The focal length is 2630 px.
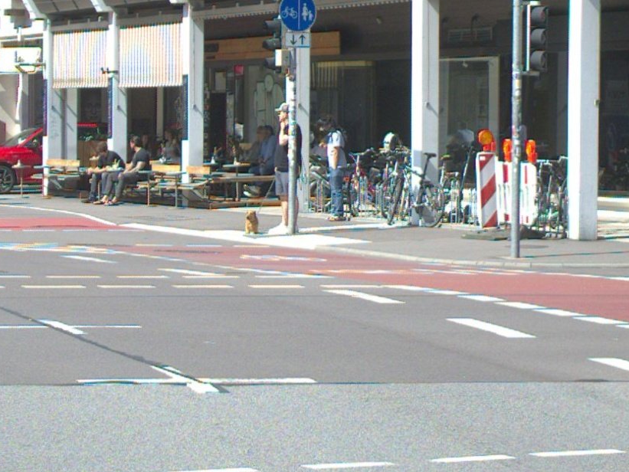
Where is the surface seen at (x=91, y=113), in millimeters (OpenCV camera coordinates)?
(-4717, -2563, 55412)

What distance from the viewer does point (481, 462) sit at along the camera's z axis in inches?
499

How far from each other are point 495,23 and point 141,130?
1023 centimetres

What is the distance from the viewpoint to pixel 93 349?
57.3 feet

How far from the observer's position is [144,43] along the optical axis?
169ft

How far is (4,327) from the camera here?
19049 millimetres

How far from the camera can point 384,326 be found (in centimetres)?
1986

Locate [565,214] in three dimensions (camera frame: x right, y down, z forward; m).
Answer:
(3.67, -0.32, 38.61)

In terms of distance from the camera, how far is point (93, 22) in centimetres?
5395

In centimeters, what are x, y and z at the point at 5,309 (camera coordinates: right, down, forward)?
(-242, 58, 2048)

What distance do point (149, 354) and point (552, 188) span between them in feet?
61.8

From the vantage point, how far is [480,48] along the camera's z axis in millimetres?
43752

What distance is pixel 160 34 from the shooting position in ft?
166

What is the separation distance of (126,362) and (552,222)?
64.8 feet

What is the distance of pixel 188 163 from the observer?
4886 cm
